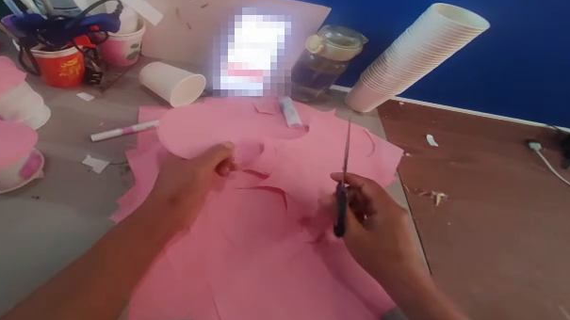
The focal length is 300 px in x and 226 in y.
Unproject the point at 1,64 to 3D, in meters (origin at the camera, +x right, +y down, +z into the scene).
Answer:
(-0.284, -0.119, 0.242)

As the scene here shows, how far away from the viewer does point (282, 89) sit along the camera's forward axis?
1.509 ft

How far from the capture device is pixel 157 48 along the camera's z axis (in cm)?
42.6

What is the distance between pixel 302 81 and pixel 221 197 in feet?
0.795

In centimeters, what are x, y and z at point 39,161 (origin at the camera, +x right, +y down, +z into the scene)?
(-26.7, 0.7, 30.9)

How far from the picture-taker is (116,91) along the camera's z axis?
0.386m

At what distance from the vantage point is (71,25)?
0.849 ft

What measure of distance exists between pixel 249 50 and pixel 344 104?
207mm

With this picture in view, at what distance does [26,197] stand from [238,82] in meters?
0.327

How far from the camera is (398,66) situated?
1.318 feet

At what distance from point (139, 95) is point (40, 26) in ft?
0.547

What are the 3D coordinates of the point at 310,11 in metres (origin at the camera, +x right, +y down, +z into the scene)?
(0.039, -0.256, 0.353)

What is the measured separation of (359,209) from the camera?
353mm

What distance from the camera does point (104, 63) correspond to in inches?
15.72

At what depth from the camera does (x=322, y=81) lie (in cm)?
43.8

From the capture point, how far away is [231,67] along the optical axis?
1.453 feet

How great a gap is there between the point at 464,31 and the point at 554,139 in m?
0.426
